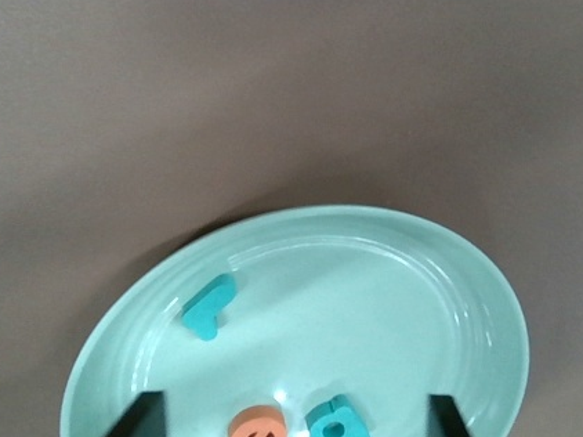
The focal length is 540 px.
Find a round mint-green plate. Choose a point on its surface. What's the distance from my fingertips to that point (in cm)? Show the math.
Where the fingertips would meet: at (301, 414), depth ≈ 16.4 cm
Round mint-green plate: at (370, 306), depth ≈ 23.6 cm
Forward = object depth - fingertip depth = 23.6 - 16.4 = 7.2 cm
Right of the fingertips ≈ 2.6 cm
Down from the fingertips ≈ -2.2 cm
Total distance = √(forward² + right² + down²) = √(7.2² + 2.6² + (-2.2)²) = 8.0 cm
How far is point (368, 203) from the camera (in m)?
0.223
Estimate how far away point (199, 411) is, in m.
0.234
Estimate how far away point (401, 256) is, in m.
0.226
